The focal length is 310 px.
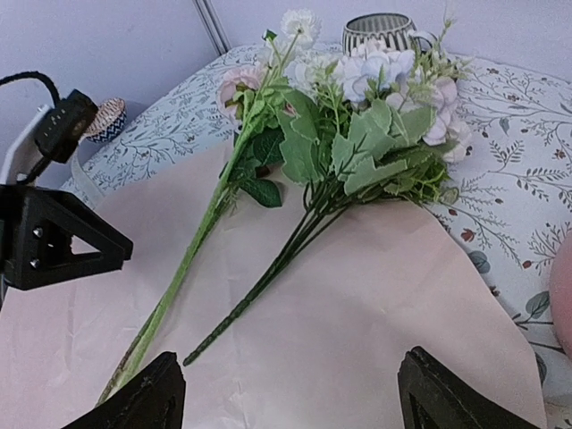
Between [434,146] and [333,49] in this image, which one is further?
[333,49]

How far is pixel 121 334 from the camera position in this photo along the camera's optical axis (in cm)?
23.4

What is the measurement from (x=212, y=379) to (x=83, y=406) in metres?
0.14

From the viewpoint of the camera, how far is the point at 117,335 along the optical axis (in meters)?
0.23

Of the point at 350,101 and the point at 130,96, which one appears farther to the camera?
the point at 130,96

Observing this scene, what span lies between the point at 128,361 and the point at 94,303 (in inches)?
3.74

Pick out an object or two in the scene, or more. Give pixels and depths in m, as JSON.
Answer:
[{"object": "dark stem", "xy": [255, 288], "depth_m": 0.221}]

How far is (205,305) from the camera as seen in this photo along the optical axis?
231 mm

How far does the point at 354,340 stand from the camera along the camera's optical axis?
0.588 ft

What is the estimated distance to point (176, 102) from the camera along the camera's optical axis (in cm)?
55.3

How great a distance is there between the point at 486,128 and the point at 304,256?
233 millimetres

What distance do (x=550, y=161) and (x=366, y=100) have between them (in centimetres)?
20.1

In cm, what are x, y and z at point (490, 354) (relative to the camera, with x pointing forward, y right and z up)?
(13.9, 12.0, -8.4)

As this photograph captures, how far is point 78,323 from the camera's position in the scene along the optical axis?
0.26 m

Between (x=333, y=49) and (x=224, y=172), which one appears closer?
(x=224, y=172)

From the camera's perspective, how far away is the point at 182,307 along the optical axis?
0.24 metres

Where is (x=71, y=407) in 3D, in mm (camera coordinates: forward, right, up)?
(192, -199, -179)

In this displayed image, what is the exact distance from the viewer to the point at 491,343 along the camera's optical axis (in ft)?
0.47
